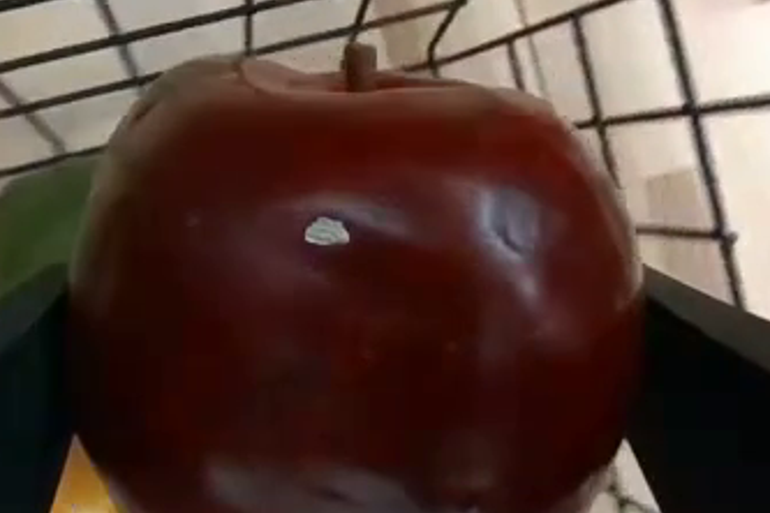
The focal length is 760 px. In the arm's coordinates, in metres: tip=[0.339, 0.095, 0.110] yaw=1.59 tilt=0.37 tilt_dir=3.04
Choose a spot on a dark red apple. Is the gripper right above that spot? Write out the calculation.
Dark red apple: pixel (350, 308)
Spot straight below the gripper: (362, 302)
Error right in the picture ≈ -0.006 m
Error up in the picture ≈ 0.004 m
Picture right, in the arm's axes = (cos(yaw), sin(yaw)) = (cos(1.59), sin(1.59)) = (-0.019, 1.000)
Picture up, in the arm's axes = (-sin(yaw), cos(yaw)) = (-1.000, -0.019)
Move = error right × picture right + error up × picture up = -0.006 × (-0.019, 1.000) + 0.004 × (-1.000, -0.019) = (-0.004, -0.006) m
Goal = tip + move = (0.339, 0.095) + (-0.004, -0.006) = (0.335, 0.089) m
Length of the move = √((-0.004)² + (-0.006)²) = 0.007 m
Lined up (within 0.02 m)? 0.007 < 0.02, so yes
